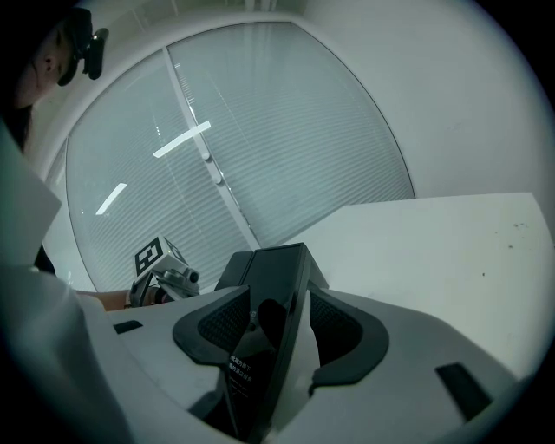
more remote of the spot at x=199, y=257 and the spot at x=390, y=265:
the spot at x=199, y=257
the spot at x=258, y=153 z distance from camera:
479 mm
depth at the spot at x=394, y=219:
243 mm
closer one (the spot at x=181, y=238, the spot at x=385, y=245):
the spot at x=385, y=245
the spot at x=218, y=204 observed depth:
465 mm
